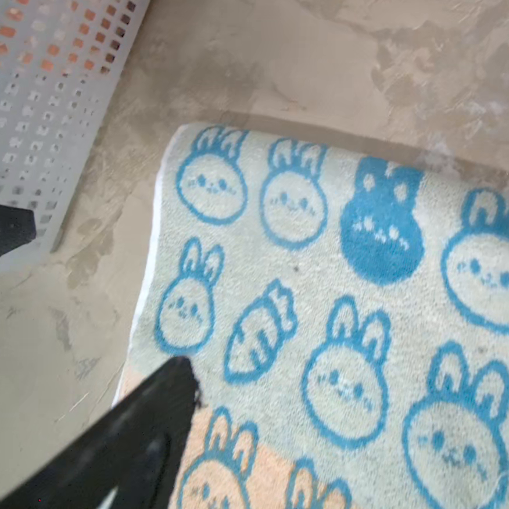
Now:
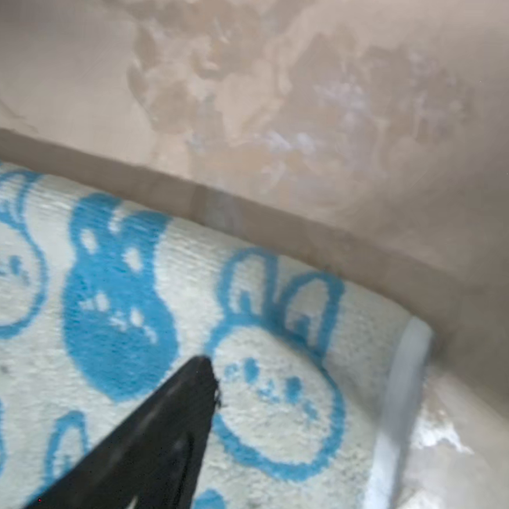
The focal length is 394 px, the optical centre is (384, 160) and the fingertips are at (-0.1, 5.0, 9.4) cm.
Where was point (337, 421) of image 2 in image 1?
out of view
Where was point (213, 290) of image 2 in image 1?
[459, 208]
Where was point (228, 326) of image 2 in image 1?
[462, 235]
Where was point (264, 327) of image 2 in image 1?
[492, 233]
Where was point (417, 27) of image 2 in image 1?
out of view
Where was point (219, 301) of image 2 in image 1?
[461, 216]
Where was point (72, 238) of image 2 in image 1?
[356, 181]
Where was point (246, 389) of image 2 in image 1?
[473, 278]
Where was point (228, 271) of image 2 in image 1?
[472, 195]
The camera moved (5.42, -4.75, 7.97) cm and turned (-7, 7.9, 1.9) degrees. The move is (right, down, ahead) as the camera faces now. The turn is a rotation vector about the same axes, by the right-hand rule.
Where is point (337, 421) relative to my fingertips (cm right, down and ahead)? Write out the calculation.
In image 1: out of view, so can't triangulate
Depth by eye ≈ 11.3 cm
Right of the camera ≈ -1.4 cm
Down from the camera ≈ 7.0 cm
Offset = (right, down, depth) − fingertips = (-1.4, 7.0, 11.3) − (-0.1, 5.0, 9.4) = (-1.3, 2.0, 1.9) cm
Is that point where the fingertips would close? no
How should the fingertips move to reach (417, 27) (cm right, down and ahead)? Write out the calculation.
In image 1: out of view, so can't triangulate
Depth by eye ≈ 12.1 cm
Right of the camera ≈ 1.0 cm
Down from the camera ≈ -3.8 cm
Offset = (right, down, depth) − fingertips = (1.0, -3.8, 12.1) − (-0.1, 5.0, 9.4) = (1.1, -8.8, 2.7) cm
Is that point where the fingertips would close? no
